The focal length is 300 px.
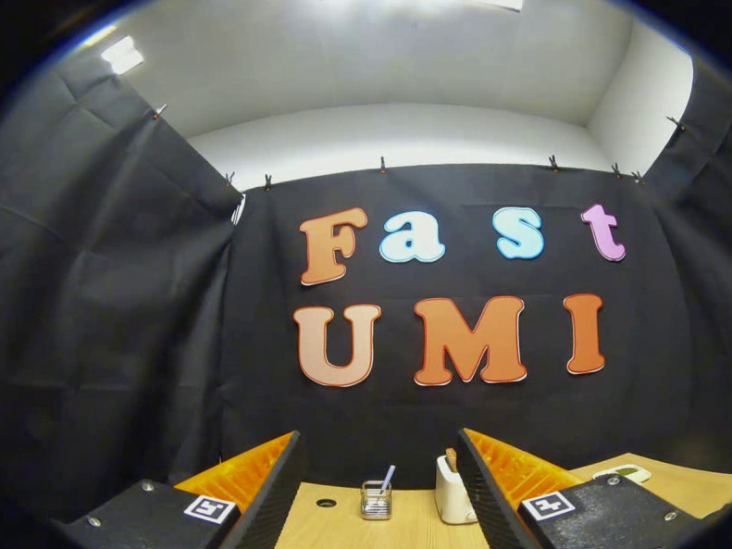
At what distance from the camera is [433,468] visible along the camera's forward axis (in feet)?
2.44

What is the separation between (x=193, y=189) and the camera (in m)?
1.03

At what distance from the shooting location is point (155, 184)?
813mm

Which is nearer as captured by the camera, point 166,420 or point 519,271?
point 166,420

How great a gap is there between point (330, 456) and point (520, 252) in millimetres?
1067

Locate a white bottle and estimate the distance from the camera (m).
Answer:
[452, 499], 0.466 m

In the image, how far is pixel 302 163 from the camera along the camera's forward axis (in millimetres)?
2200

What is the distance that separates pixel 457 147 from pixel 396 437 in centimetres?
225.0

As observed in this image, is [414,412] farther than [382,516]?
Yes

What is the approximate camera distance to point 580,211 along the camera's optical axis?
107.9 centimetres

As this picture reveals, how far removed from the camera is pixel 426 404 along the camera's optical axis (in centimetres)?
84.4

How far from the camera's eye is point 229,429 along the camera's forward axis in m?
0.86

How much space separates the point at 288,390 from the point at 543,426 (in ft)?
2.87

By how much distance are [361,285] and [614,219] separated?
1208mm

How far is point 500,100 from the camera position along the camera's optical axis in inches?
90.91

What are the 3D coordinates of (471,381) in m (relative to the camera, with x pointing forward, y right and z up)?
(0.845, 0.328, -0.377)

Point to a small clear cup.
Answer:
(376, 501)

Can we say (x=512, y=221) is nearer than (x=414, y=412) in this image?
No

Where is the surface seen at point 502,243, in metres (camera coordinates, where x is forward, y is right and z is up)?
(1.049, 0.507, 0.146)
